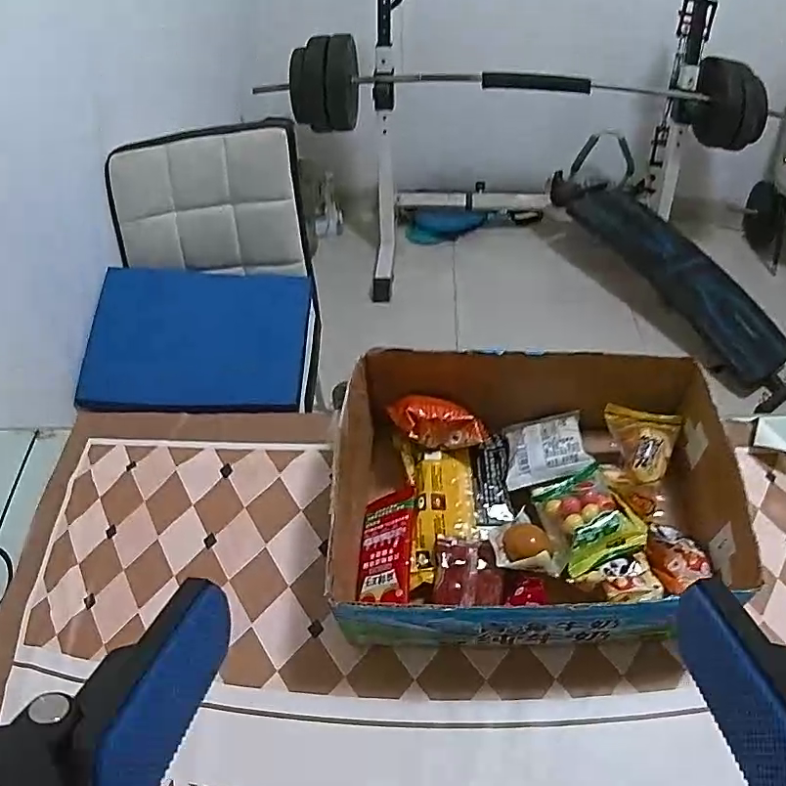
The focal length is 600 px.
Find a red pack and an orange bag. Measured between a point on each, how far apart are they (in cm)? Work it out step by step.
Red pack: pixel (385, 543), depth ≈ 52.0 cm
Orange bag: pixel (437, 420), depth ≈ 54.5 cm
Gap across the image ≈ 11.6 cm
Depth gap = 54.5 − 52.0 = 2.5 cm
Total distance = √(gap across the image² + depth gap²) = √(11.6² + 2.5²) = 11.9 cm
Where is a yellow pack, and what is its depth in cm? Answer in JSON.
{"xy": [444, 499], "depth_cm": 53.5}
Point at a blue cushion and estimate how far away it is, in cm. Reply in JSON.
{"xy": [197, 340], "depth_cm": 102.0}
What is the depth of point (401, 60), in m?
1.794
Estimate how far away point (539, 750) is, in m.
0.428
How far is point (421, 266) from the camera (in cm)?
207.3
